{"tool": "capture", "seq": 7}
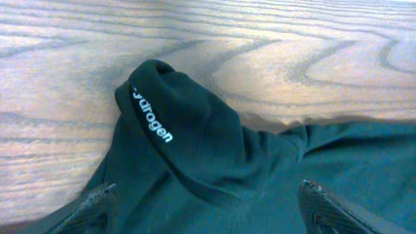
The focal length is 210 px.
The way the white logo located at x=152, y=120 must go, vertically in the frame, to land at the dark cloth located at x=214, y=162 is down.
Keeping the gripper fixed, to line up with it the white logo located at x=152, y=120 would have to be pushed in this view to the right.
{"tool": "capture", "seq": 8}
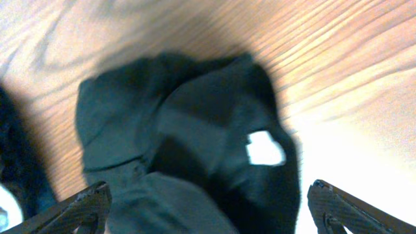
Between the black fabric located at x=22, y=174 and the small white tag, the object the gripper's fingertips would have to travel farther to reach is the black fabric.
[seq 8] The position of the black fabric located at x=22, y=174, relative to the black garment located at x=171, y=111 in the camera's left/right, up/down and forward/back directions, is 182 millimeters left, 75 millimeters down and 23 millimeters forward.
